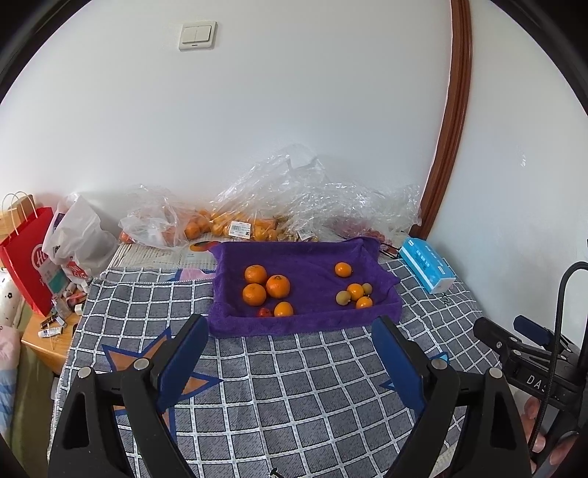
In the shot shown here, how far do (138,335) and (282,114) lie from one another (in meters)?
0.571

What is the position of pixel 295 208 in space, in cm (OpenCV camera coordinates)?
(1.4, -11.7, 56.0)

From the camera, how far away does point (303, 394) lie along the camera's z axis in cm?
26.5

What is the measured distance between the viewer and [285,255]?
0.505m

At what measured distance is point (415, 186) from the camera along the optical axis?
598 mm

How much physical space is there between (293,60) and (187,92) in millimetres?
274

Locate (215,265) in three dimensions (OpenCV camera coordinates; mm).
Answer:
(-157, 22, 460)

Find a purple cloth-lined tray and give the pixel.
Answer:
(305, 320)

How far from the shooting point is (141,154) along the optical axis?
1.512 ft

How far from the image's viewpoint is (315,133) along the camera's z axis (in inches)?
21.04

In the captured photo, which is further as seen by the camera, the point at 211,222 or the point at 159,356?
the point at 211,222

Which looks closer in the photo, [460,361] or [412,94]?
[460,361]

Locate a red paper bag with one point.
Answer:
[26,253]

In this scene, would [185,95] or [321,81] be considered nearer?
[185,95]

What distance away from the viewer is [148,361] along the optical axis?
66 millimetres

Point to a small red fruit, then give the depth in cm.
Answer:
(264, 313), 34.9 cm

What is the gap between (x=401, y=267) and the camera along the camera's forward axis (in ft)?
1.729

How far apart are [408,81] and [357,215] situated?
0.479 meters

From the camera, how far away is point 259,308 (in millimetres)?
379

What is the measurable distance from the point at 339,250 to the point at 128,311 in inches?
18.67

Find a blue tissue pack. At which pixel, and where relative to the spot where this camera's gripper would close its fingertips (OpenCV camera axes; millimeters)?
(428, 268), offset (335, -3, 340)

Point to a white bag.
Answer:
[77,238]
